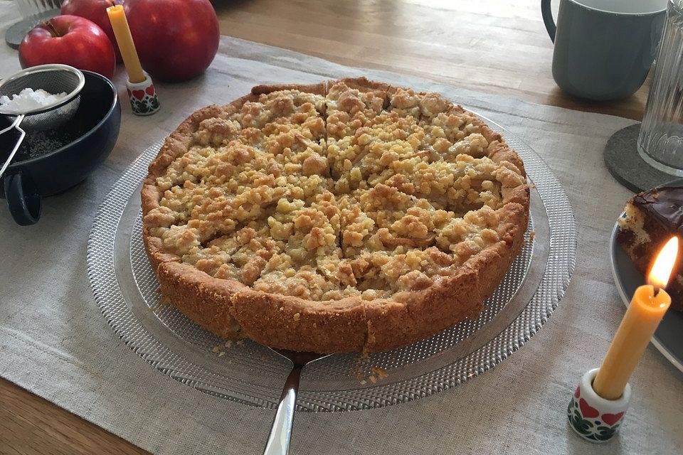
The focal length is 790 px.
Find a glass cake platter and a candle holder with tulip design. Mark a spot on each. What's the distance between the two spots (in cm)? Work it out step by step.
Glass cake platter: at (333, 372), depth ≈ 45.2 cm
Candle holder with tulip design: at (622, 356), depth ≈ 38.9 cm
Offset across the image ≈ 14.5 cm
Depth offset = 45.2 − 38.9 = 6.3 cm
Total distance = √(offset across the image² + depth offset²) = √(14.5² + 6.3²) = 15.8 cm
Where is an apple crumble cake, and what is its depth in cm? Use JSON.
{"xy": [332, 215], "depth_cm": 51.2}
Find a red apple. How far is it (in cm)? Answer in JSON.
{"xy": [69, 45], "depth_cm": 69.1}
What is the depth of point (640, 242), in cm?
49.0
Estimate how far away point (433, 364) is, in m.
0.45
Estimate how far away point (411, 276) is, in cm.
46.1
